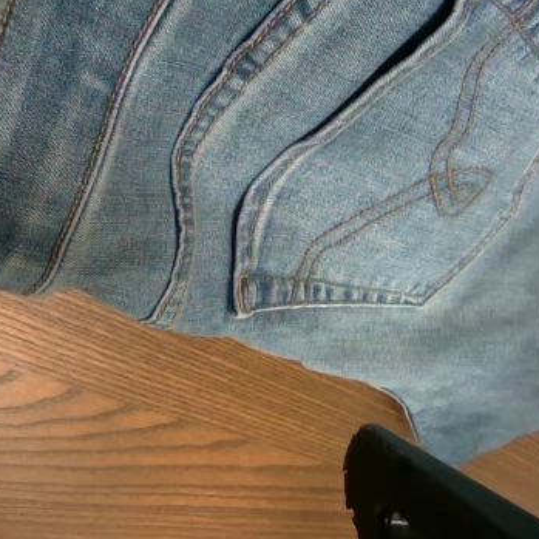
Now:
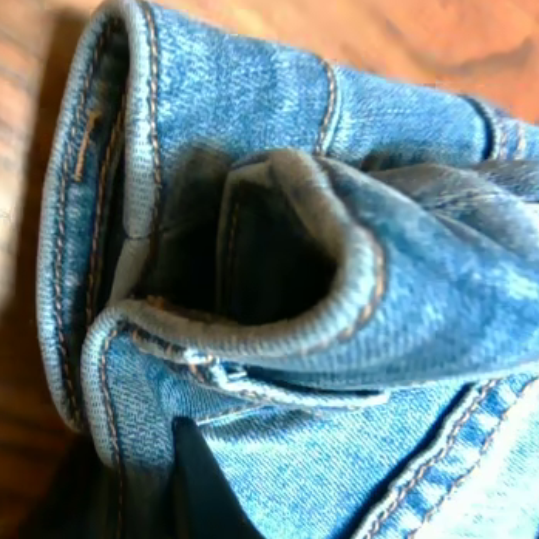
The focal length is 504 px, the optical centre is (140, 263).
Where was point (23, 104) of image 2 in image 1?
out of view
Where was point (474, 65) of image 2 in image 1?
out of view
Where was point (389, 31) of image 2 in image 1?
out of view
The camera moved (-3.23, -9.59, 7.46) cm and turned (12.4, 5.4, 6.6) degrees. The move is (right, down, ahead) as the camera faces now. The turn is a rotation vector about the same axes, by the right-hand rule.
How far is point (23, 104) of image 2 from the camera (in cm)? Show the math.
Same point in image 1: out of view, so can't triangulate
Depth ≈ 8.0 cm
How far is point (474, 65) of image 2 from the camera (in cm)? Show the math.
Same point in image 1: out of view, so can't triangulate
Depth ≈ 11.8 cm
